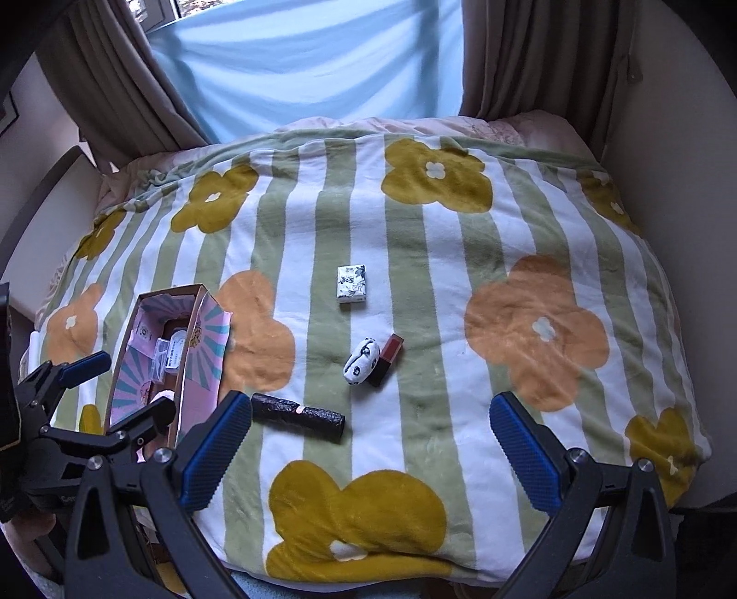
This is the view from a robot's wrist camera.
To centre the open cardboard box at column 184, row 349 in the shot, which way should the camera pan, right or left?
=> left
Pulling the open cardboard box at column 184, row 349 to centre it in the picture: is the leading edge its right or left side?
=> right
